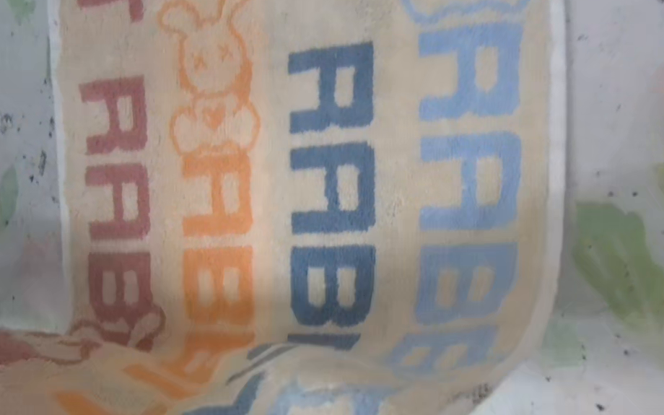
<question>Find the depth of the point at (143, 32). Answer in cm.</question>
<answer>Approximately 28.0 cm.</answer>
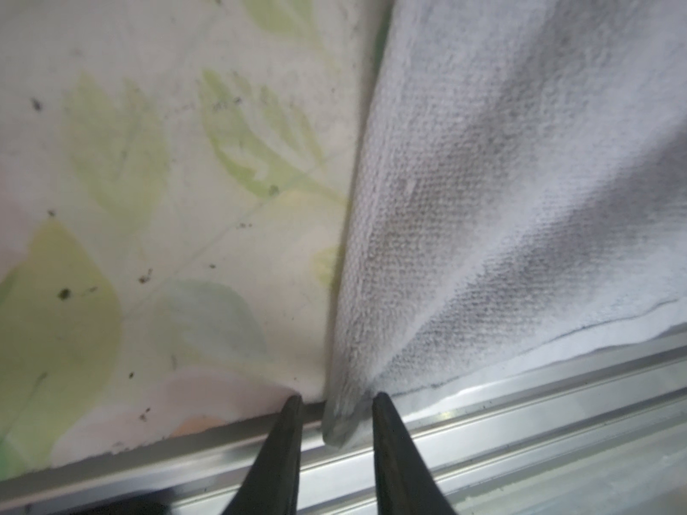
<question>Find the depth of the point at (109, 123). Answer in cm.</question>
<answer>Approximately 5.9 cm.</answer>
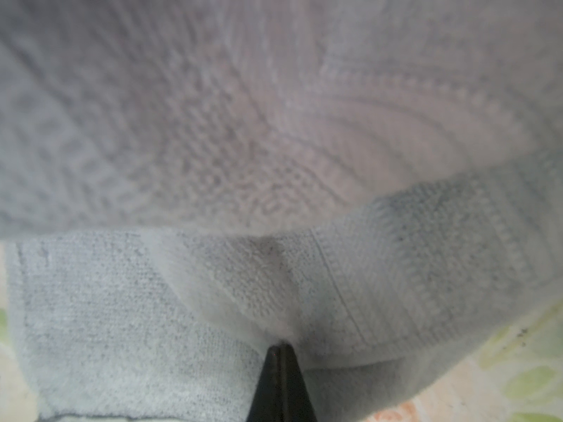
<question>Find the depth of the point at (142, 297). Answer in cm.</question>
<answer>Approximately 9.1 cm.</answer>
